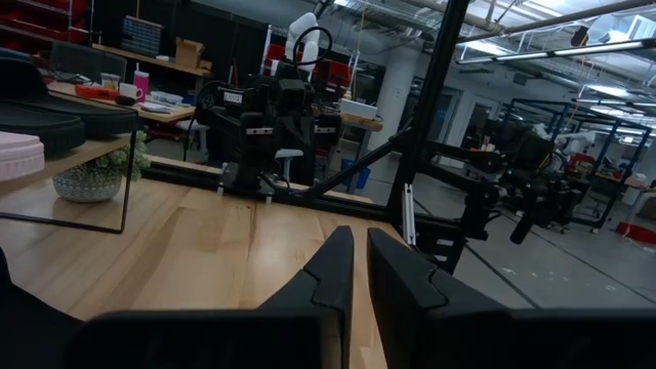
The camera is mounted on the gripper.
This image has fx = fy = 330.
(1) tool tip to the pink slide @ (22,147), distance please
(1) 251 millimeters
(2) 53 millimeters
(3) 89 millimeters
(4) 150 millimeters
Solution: (1) 251 millimeters
